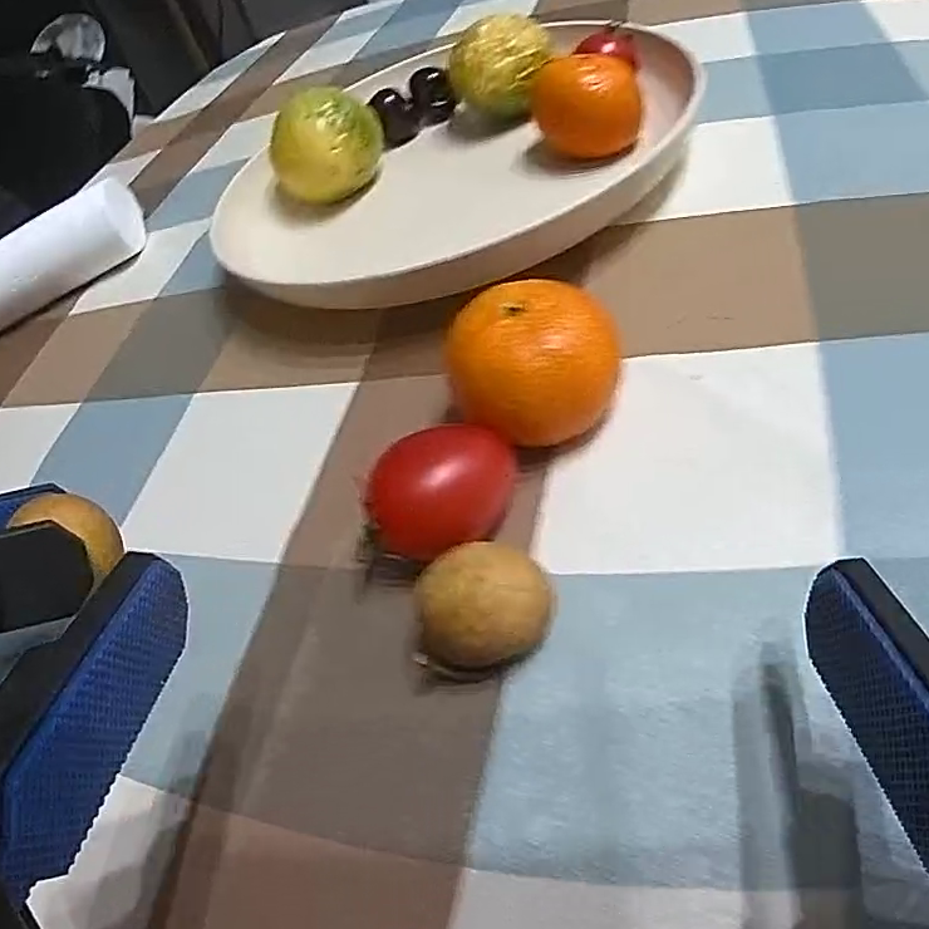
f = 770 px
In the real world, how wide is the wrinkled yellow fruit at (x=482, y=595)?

about 25 mm

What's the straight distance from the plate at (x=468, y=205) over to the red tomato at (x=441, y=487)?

about 151 mm

